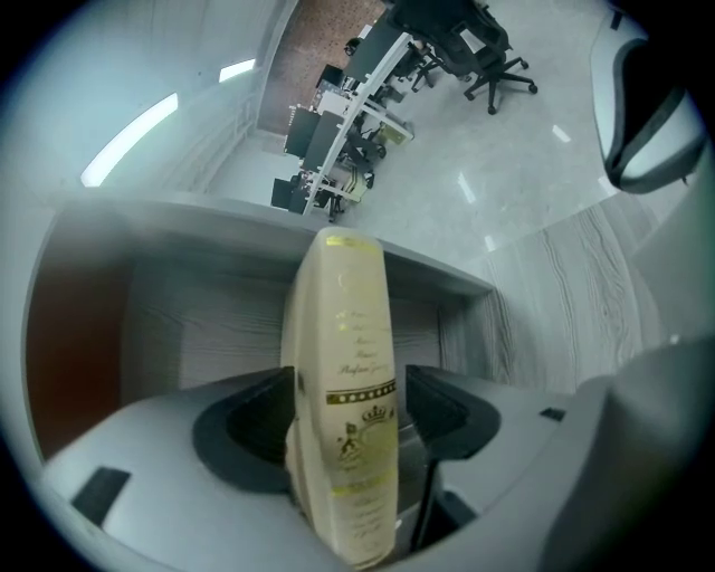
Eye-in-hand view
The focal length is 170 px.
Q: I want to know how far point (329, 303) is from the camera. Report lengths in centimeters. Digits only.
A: 7.5
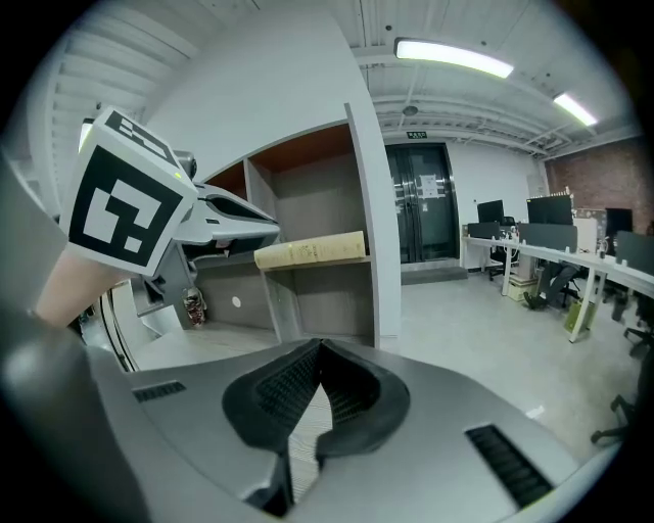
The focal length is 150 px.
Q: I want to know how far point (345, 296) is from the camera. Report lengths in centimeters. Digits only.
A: 45.0
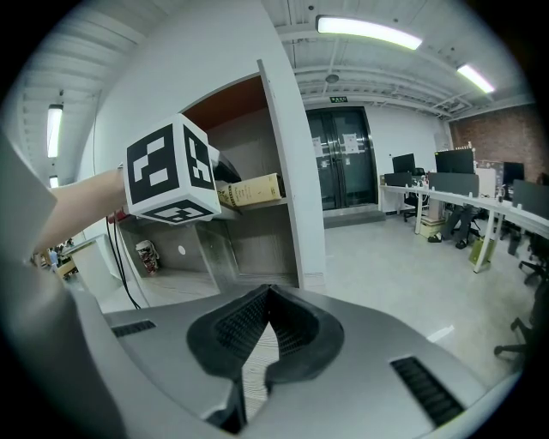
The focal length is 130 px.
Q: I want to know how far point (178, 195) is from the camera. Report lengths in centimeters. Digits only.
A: 8.5
